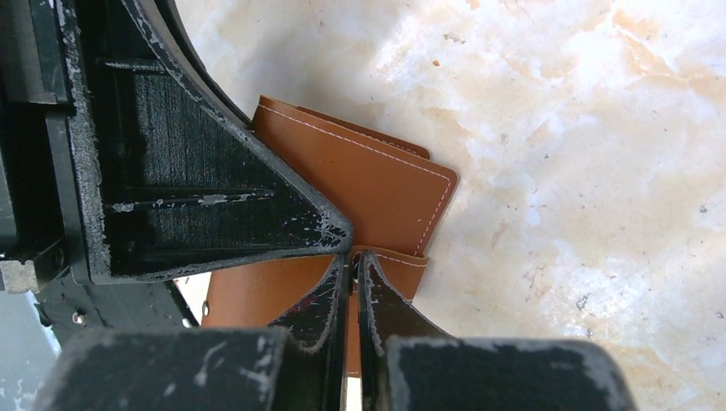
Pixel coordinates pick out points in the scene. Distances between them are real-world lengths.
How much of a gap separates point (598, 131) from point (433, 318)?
0.314 feet

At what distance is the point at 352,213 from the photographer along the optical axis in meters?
0.14

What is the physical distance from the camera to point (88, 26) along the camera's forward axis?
0.09 meters

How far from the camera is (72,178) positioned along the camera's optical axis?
0.10 metres

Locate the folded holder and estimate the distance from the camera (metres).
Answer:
(368,184), 0.135 metres

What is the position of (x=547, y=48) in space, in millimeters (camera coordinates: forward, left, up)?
(133, -67, 58)

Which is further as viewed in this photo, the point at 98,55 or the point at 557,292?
the point at 557,292

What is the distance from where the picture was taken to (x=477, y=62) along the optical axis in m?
0.14

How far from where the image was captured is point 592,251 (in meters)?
0.13

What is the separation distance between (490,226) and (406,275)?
1.53 inches

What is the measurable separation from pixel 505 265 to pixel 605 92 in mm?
71

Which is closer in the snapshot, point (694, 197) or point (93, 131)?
point (93, 131)

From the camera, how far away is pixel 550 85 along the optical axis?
0.13m

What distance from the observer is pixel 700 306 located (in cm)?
12.2

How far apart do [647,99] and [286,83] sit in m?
0.14

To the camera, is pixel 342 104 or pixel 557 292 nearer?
pixel 557 292

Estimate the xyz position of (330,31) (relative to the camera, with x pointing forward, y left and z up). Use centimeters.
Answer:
(16.5, 1.5, 7.9)

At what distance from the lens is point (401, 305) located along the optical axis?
91mm
